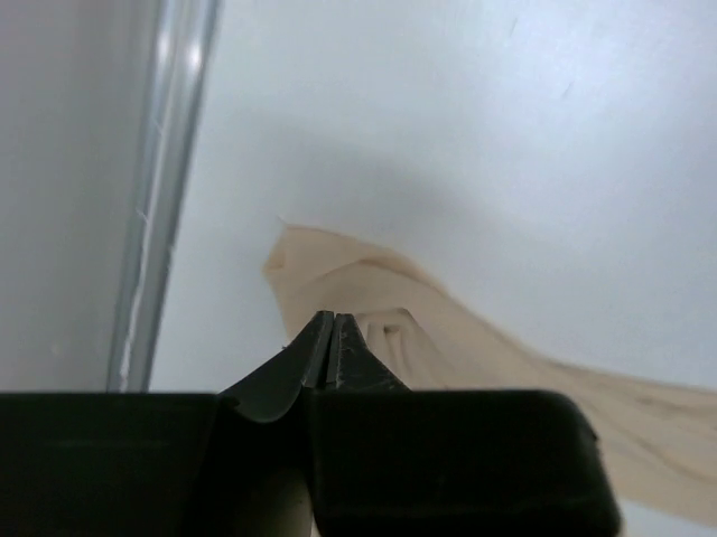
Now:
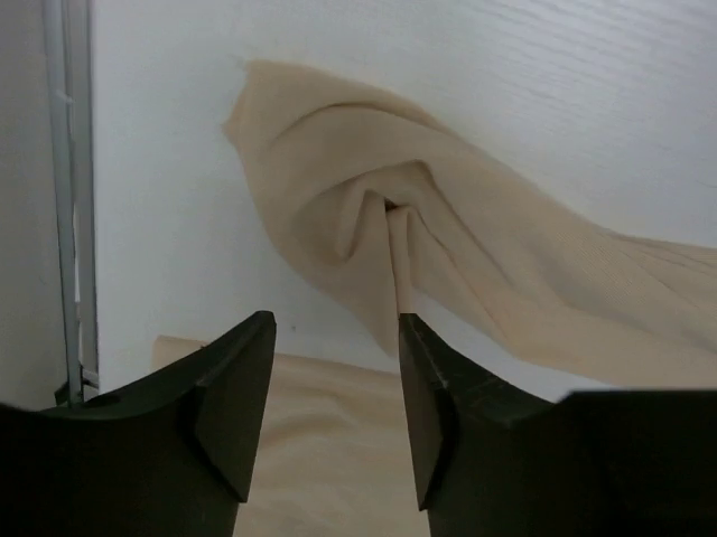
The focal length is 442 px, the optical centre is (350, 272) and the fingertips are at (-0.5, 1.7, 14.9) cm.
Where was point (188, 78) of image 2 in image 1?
[242, 231]
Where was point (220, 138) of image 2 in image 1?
[262, 279]
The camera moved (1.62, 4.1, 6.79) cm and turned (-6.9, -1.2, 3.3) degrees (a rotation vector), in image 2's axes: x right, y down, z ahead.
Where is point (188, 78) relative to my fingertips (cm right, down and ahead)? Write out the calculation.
Match in image 1: (242, 231)
Lens distortion: small
With the camera's turn undone = (242, 231) rotated by (6.9, 1.2, -3.3) degrees = (246, 183)
Shift in y = 183 - 78 = 105 px
Pixels from centre = 183 - 272 = -89 px
Depth = (focal length * move down - pixels from centre * move ahead) / shift = (442 * 4.1 - (-89) * 6.79) / 105 = (1812.2 - (-604.31)) / 105 = 2416.51 / 105 = 23.0 cm
Right of the camera = (x - centre x) * depth / focal length = (188 - 350) * 23.0 / 442 = -8.4 cm
Down from the camera = (y - centre y) * depth / focal length = (78 - 272) * 23.0 / 442 = -10.1 cm
From the fingertips = (right, down, depth) - fingertips = (-8.4, -10.1, 23.0) - (-0.5, 1.7, 14.9) = (-7.9, -11.8, 8.1) cm
Between the fingers? no
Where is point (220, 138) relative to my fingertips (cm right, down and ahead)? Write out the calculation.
Match in image 1: (262, 279)
Lens distortion: small
With the camera's turn undone = (262, 279) rotated by (6.9, 1.2, -3.3) degrees = (270, 231)
Shift in y = 231 - 138 = 93 px
Pixels from centre = 231 - 272 = -41 px
Depth = (focal length * move down - pixels from centre * move ahead) / shift = (442 * 4.1 - (-41) * 6.79) / 93 = (1812.2 - (-278.39)) / 93 = 2090.59 / 93 = 22.5 cm
Right of the camera = (x - centre x) * depth / focal length = (220 - 350) * 22.5 / 442 = -6.6 cm
Down from the camera = (y - centre y) * depth / focal length = (138 - 272) * 22.5 / 442 = -6.8 cm
From the fingertips = (right, down, depth) - fingertips = (-6.6, -6.8, 22.5) - (-0.5, 1.7, 14.9) = (-6.1, -8.5, 7.6) cm
Between the fingers? no
